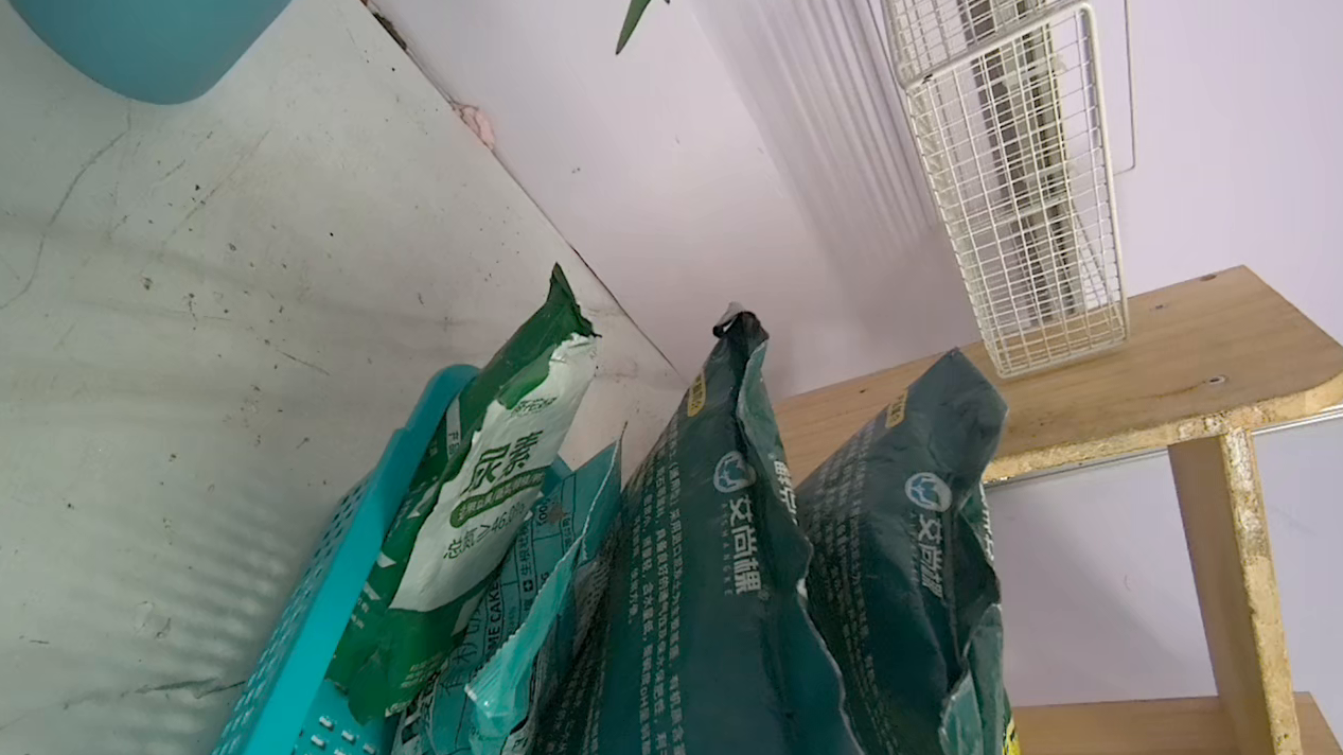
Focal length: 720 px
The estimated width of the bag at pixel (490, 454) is 51 mm.
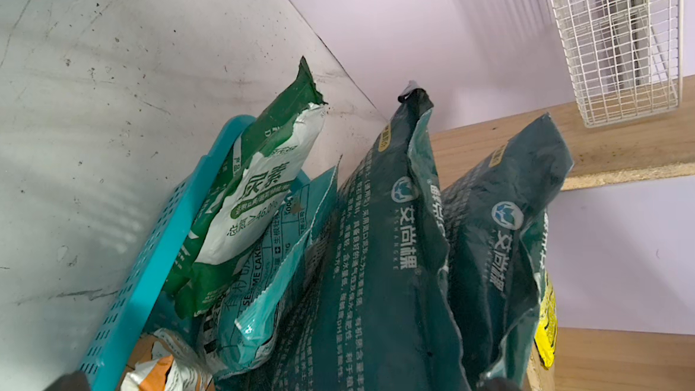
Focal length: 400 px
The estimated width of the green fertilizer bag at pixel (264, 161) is 51 mm.
